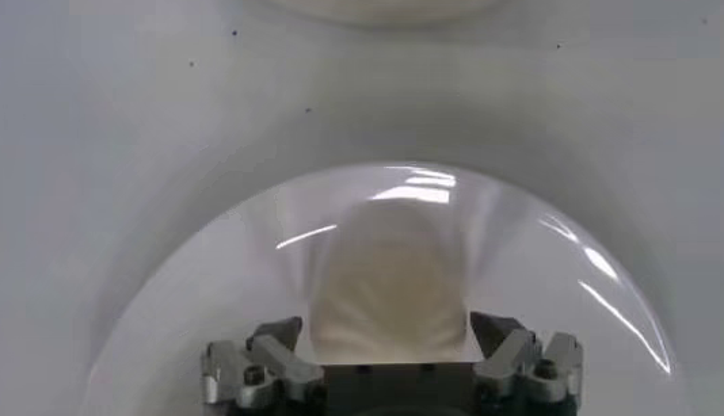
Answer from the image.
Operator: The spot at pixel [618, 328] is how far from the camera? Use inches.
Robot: about 9.3 in
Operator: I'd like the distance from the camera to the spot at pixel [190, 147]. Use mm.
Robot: about 256 mm
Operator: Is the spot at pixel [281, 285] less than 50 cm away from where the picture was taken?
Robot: yes
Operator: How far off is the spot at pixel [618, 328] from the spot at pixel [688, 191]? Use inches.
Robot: about 3.9 in
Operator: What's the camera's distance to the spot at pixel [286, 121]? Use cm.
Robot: about 26.0 cm
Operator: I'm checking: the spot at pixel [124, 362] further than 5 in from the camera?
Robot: yes
